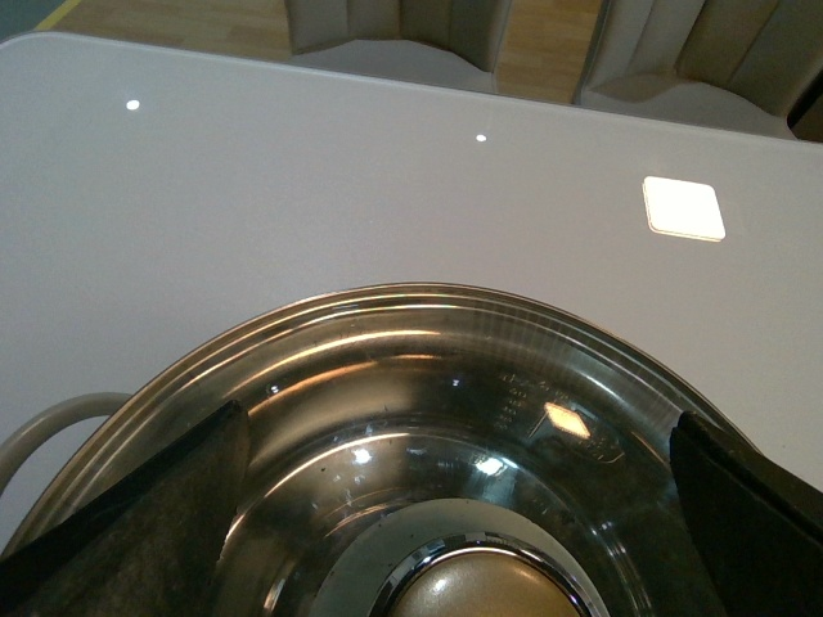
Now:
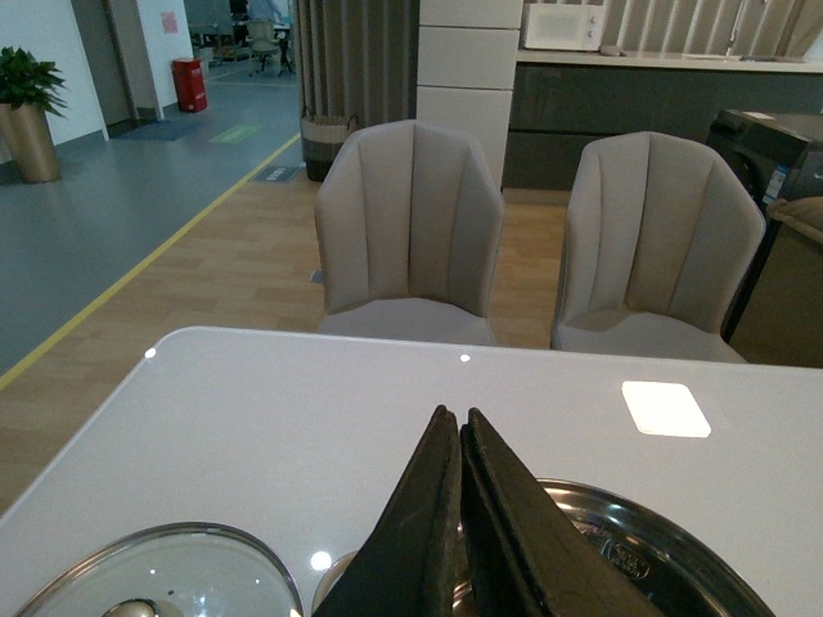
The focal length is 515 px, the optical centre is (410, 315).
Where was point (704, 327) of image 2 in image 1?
[768, 107]
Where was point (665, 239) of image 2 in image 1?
out of view
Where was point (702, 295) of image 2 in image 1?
[783, 60]
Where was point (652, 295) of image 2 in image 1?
[714, 58]
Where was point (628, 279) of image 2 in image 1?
[688, 32]
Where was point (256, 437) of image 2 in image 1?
[110, 194]
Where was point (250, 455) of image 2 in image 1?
[96, 219]
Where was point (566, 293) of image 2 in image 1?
[601, 45]
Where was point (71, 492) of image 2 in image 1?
out of view
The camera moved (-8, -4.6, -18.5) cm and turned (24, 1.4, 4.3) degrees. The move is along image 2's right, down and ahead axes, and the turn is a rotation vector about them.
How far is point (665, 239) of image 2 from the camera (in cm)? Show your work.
In image 1: out of view, so can't triangulate
Depth by eye ≈ 134.2 cm
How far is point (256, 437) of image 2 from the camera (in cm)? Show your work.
In image 1: (110, 194)
Lens distortion: small
Without the rotation = (110, 194) rotated by (-24, -1.4, -4.3) degrees = (93, 437)
Shift in x = 93 - 256 = -163 px
Pixels from centre = 93 - 410 = -317 px
Depth = (focal length × move right - pixels from centre × move ahead) / shift = (515 × (-8) - (-317) × (-18.5)) / (-163) = (-4120 - 5864.5) / (-163) = -9984.5 / (-163) = 61.3 cm
